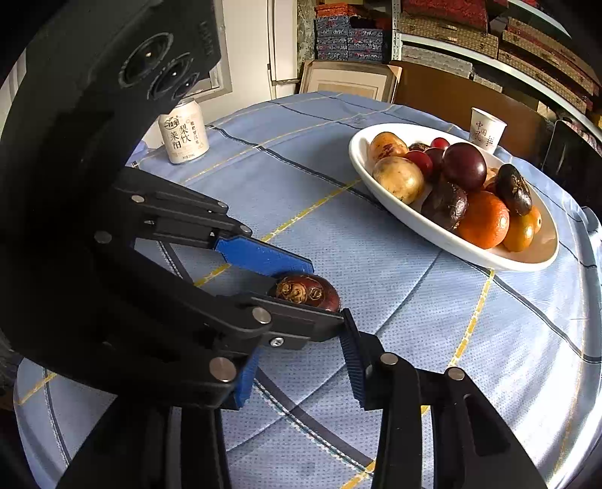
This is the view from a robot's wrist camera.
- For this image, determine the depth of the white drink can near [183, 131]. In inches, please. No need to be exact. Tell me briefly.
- Somewhere near 10 inches.
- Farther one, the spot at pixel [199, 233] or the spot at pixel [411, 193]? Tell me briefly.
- I think the spot at pixel [411, 193].
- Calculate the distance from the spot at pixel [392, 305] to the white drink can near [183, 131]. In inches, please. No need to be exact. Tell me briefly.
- Close to 12 inches.
